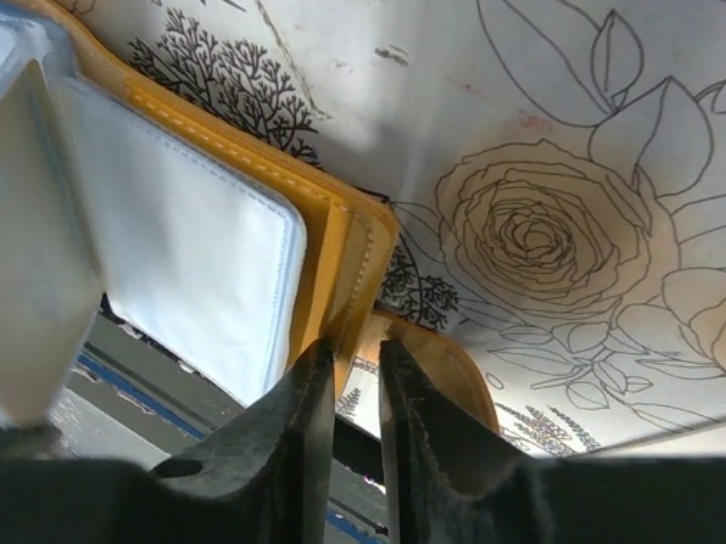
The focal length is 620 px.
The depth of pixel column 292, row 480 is 3.2 inches.
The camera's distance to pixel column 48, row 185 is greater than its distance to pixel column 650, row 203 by 1.8 inches.
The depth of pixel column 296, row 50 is 4.0 inches.
